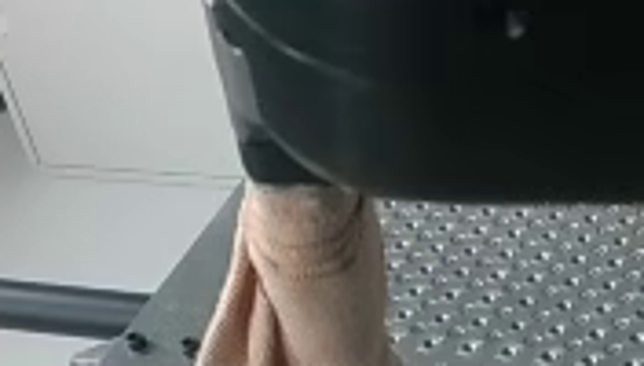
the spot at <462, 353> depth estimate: 53.6 cm.
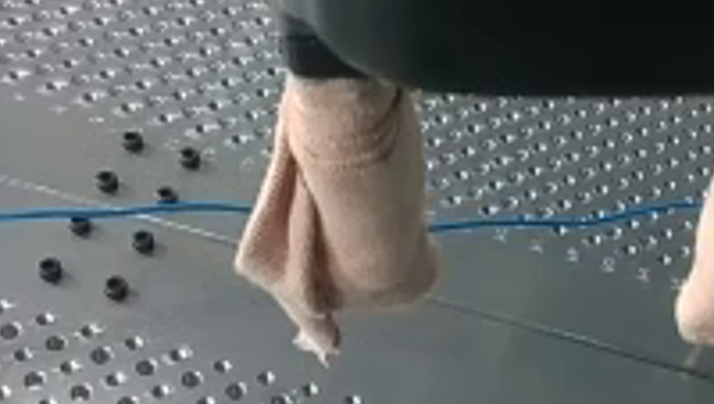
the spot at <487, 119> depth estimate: 63.4 cm.
